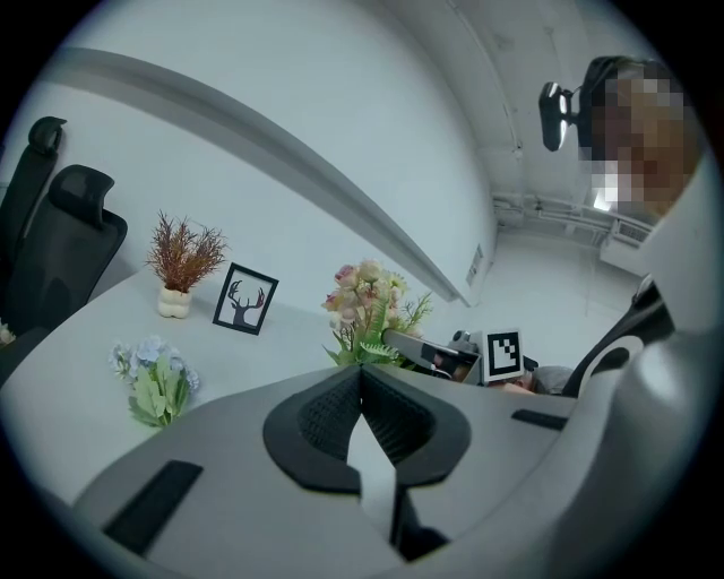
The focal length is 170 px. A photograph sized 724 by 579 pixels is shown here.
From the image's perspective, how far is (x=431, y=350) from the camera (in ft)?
0.652

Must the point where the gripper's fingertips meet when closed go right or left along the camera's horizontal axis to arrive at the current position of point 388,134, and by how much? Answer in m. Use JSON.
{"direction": "right", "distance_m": 0.152}

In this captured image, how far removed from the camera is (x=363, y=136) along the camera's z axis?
69.9cm

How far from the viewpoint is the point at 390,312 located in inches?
8.85

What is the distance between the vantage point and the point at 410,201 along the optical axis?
40.05 inches

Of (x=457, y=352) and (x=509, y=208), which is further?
(x=509, y=208)

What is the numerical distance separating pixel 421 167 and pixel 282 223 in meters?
0.965

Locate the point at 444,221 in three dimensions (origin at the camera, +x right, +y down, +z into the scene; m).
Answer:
(0.709, -0.544, 1.313)

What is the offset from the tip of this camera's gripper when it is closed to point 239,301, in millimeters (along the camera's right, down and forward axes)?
(-374, -4, 343)

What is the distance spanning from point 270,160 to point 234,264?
563 mm

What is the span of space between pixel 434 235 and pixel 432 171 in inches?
19.62

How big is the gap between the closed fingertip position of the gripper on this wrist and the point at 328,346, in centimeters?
64.8

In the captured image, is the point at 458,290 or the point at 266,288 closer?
the point at 266,288

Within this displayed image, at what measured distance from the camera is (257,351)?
0.433 m

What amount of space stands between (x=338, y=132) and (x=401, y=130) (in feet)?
1.487

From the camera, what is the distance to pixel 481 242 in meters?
2.012

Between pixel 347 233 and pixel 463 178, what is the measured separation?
4.400 feet

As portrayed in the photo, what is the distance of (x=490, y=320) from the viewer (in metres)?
2.233

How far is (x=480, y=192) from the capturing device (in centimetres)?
166.5

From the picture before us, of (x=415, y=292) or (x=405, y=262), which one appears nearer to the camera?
(x=405, y=262)

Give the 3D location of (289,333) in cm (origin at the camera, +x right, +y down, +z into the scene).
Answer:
(-28.6, 19.3, 64.2)

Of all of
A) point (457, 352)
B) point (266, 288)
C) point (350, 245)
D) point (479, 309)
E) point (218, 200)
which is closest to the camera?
point (457, 352)

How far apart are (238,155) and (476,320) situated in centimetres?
321.8

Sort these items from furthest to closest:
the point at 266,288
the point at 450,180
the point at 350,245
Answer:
the point at 450,180 → the point at 350,245 → the point at 266,288

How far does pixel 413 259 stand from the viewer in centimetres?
142.4

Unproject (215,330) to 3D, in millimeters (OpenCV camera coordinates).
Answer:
(-420, 133, 400)

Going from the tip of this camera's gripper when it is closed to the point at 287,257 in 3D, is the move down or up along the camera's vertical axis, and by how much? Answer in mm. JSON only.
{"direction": "up", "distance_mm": 196}
